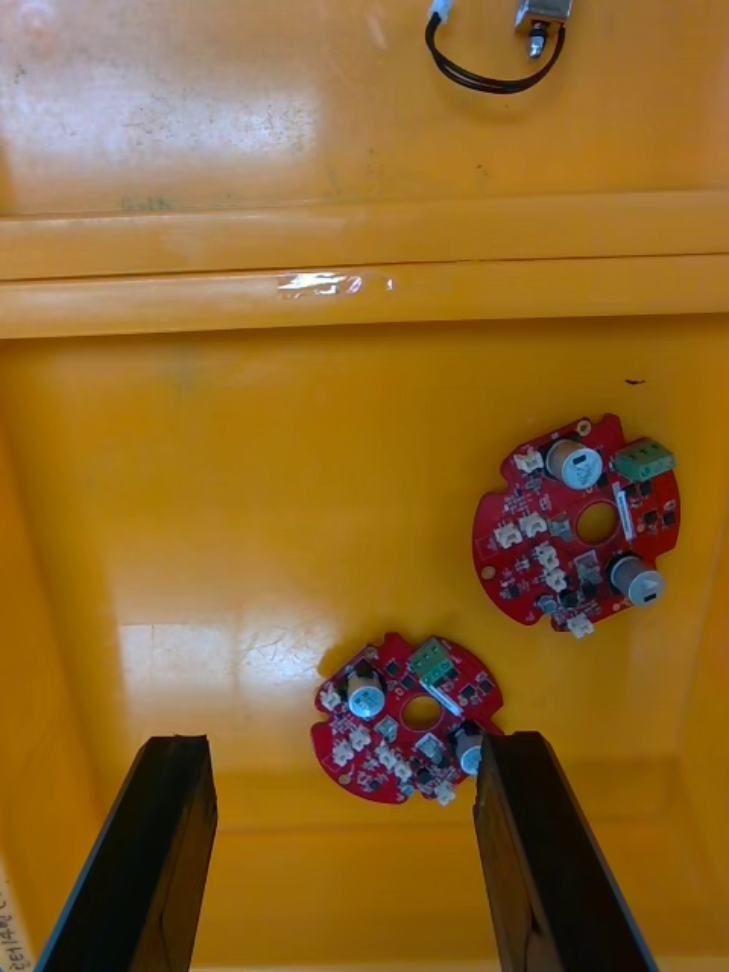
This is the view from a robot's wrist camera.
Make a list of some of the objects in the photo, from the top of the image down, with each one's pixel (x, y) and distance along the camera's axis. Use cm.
yellow plastic bin: [283, 296]; 16.1 cm
red circuit board: [649, 514]; 24.9 cm
red circuit board: [429, 755]; 28.8 cm

